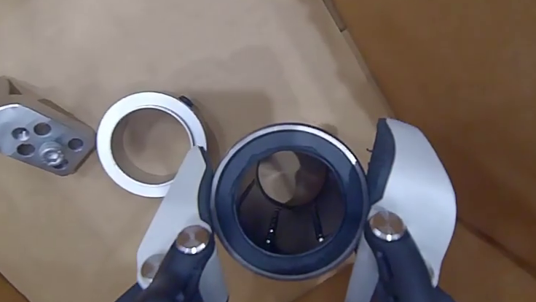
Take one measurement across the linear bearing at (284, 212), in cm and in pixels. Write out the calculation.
True size ≈ 4.9 cm
Opposite edges: (265, 275), (311, 126)
Size in the image = sqrt((311 - 265)^2 + (275 - 126)^2) = 156 px
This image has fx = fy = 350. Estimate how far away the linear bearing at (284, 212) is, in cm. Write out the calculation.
Distance from the camera = focal length * true size / size in the image = 350 * 4.9 / 156 = 11.0 cm
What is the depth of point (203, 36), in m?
0.162
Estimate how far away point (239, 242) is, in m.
0.107
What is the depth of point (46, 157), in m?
0.150
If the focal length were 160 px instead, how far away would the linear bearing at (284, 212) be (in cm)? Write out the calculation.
Distance from the camera = focal length * true size / size in the image = 160 * 4.9 / 156 = 5.0 cm
